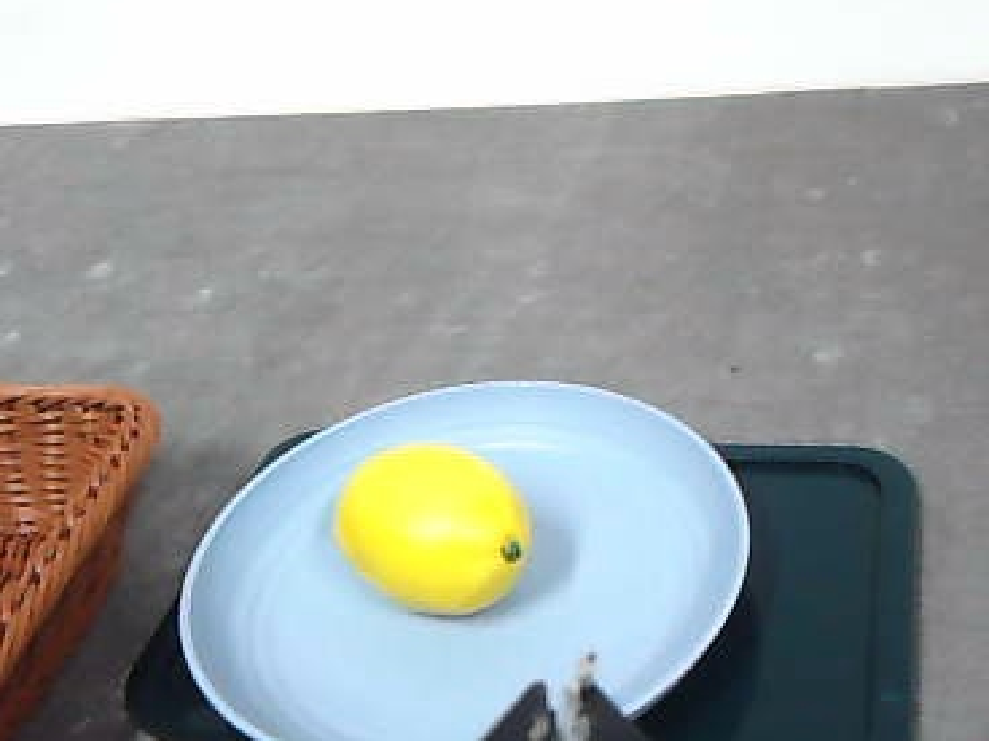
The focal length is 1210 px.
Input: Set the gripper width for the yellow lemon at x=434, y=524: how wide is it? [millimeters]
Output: 66mm.
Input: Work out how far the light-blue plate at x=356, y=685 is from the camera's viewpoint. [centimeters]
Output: 40.3cm.
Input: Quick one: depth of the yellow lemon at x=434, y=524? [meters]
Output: 0.392m.
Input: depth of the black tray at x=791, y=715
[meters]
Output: 0.377m.
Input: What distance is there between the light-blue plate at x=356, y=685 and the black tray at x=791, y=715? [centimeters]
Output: 14.2cm.
